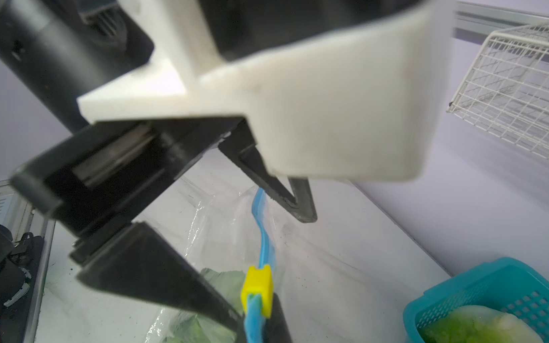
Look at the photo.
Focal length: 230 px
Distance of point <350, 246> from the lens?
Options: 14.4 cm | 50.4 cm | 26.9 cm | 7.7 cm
50.4 cm
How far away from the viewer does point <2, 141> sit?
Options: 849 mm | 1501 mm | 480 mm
480 mm
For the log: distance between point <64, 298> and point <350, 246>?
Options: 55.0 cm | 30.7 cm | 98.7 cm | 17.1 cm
55.0 cm
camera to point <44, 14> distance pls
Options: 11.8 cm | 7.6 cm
7.6 cm
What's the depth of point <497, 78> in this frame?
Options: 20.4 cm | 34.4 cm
34.4 cm
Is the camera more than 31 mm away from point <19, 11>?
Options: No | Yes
Yes
